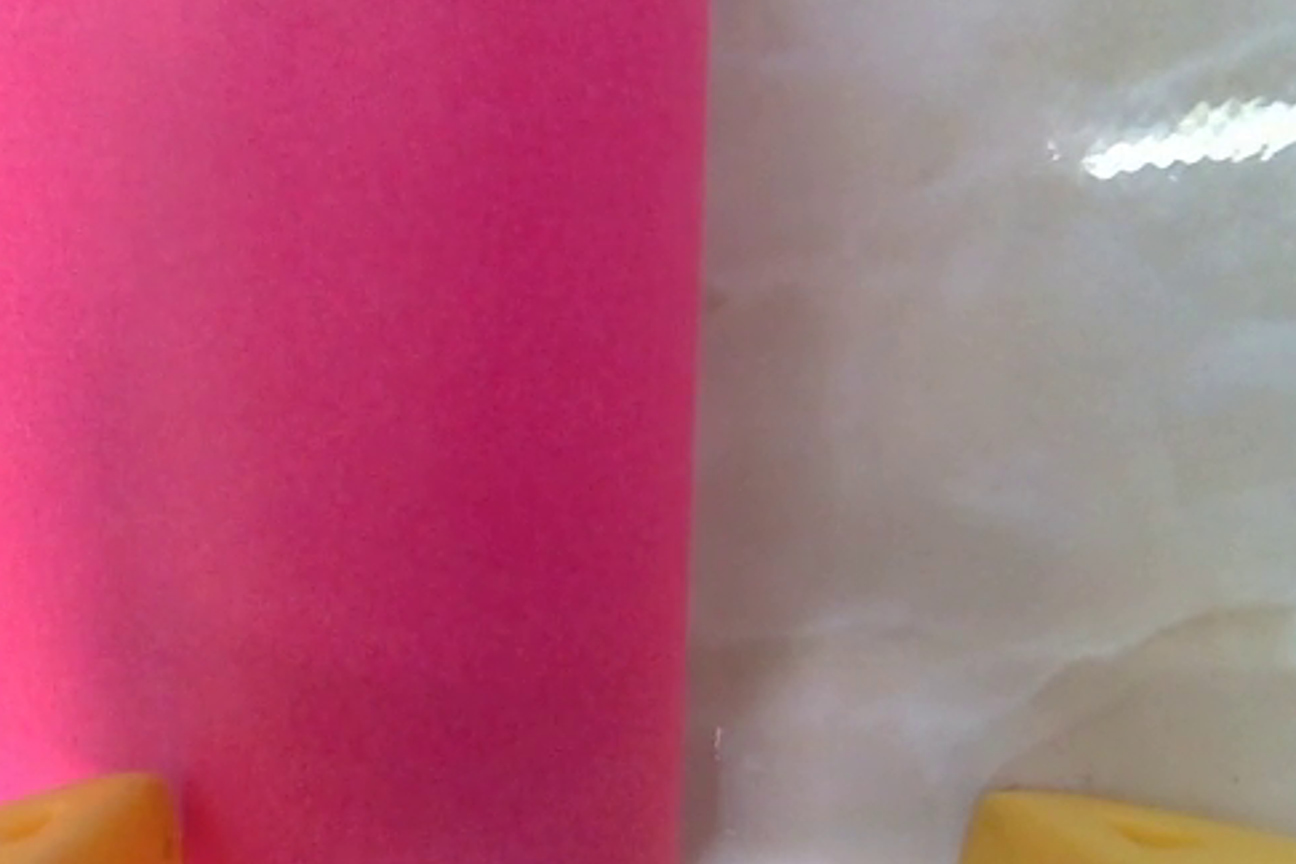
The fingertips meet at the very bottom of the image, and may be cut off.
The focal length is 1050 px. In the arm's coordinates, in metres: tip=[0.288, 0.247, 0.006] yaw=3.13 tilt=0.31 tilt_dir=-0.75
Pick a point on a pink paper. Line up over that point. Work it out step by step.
Pink paper: at (262, 110)
Going straight down, the gripper lands at: (586, 823)
Offset right in the image ≈ -0.023 m
Offset up in the image ≈ 0.061 m
Image right, in the arm's axes = (cos(yaw), sin(yaw)) = (cos(3.13), sin(3.13)) = (-1.000, 0.012)
Image up, in the arm's axes = (-sin(yaw), cos(yaw)) = (-0.012, -1.000)
Move = offset right · image right + offset up · image up = -0.023 · (-1.000, 0.012) + 0.061 · (-0.012, -1.000) = (0.022, -0.061) m
Target = tip + move = (0.288, 0.247) + (0.022, -0.061) = (0.310, 0.186) m
Distance to move = √(0.022² + (-0.061)²) = 0.065 m
Lined up to begin with (within 0.02 m)? 0.065 ≥ 0.02, so no
